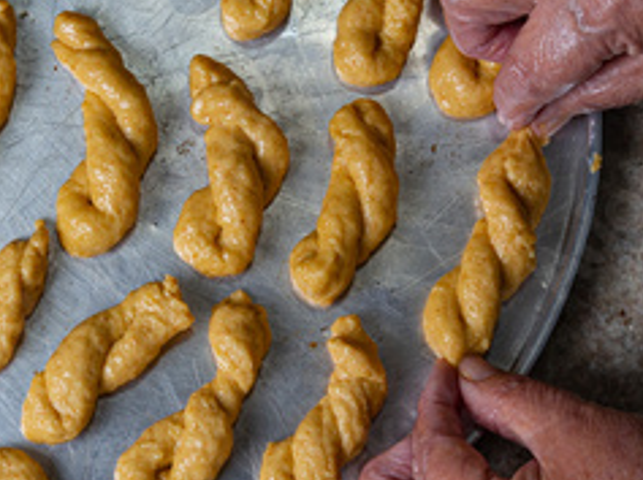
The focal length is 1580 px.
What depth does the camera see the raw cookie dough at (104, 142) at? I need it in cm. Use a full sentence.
Along the camera's viewing axis, the raw cookie dough at (104, 142) is 59.5 centimetres out.
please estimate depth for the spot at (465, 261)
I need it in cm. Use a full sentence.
The depth of the spot at (465, 261) is 59.6 centimetres.
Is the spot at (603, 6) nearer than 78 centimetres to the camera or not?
Yes
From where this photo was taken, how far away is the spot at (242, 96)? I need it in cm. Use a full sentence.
Along the camera's viewing axis, the spot at (242, 96) is 60.1 centimetres out.
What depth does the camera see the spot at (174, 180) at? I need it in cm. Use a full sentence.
Relative to the camera, the spot at (174, 180) sits at a depth of 61.2 centimetres.
